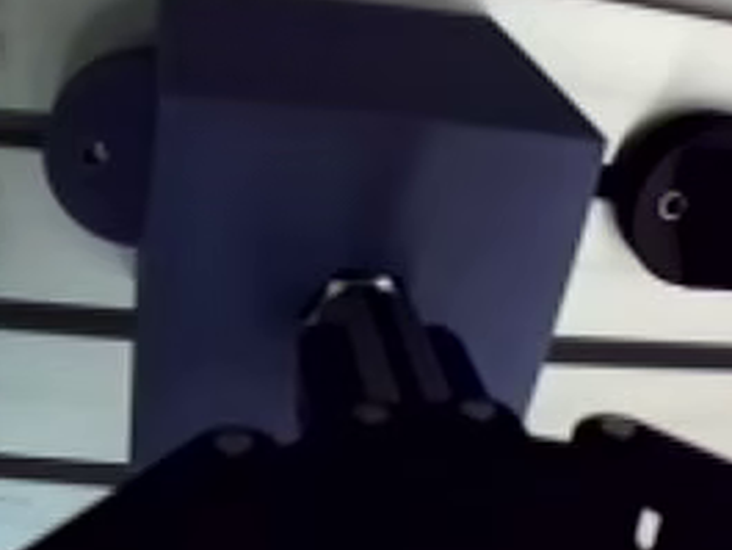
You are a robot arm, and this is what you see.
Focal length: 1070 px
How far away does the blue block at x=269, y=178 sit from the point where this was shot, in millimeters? Estimated at 167 millimeters.
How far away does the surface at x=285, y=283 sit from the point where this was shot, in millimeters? Estimated at 177 millimeters.
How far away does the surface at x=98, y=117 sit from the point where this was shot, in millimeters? Estimated at 220 millimeters.
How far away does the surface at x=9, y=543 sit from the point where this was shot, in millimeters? Estimated at 290 millimeters.
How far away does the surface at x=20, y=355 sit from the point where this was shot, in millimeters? Estimated at 258 millimeters.
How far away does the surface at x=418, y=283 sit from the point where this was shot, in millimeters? Estimated at 182 millimeters.
